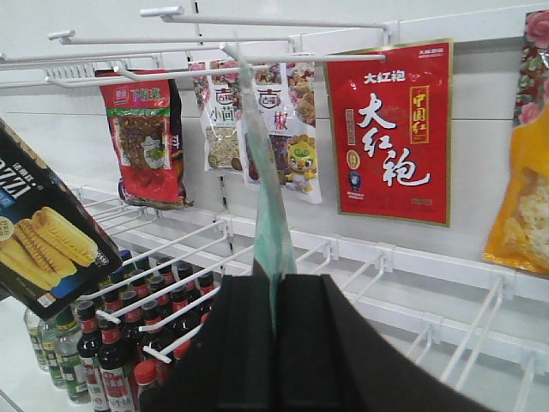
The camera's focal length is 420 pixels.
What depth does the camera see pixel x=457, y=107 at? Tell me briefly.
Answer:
The depth of pixel x=457, y=107 is 0.510m.
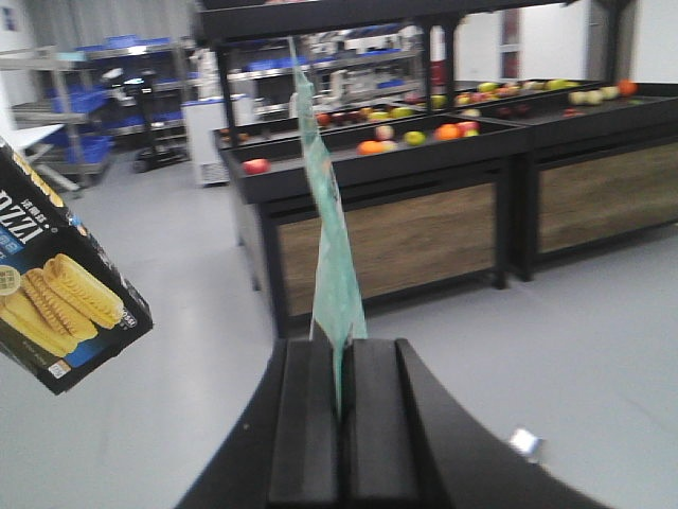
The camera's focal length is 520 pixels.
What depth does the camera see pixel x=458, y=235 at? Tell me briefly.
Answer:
The depth of pixel x=458, y=235 is 2.162m.
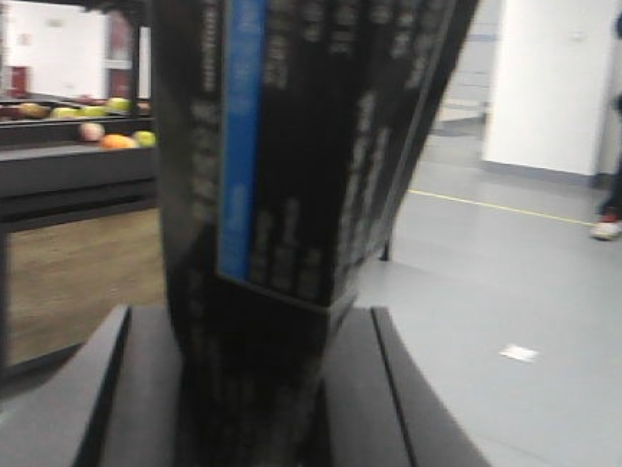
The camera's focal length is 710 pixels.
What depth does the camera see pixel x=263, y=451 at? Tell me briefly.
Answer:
The depth of pixel x=263, y=451 is 0.097m.
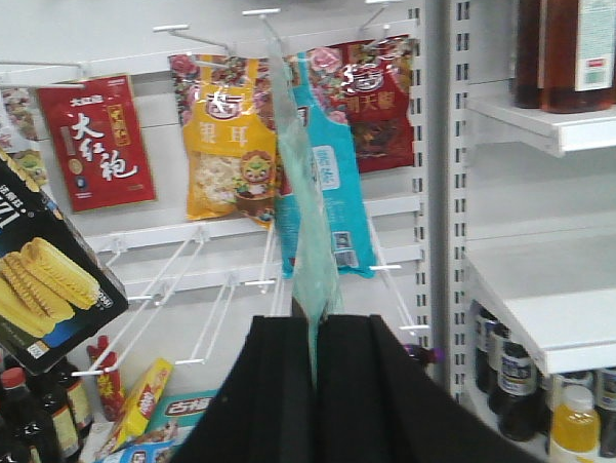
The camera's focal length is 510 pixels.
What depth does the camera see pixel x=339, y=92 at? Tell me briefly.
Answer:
The depth of pixel x=339, y=92 is 0.757m.
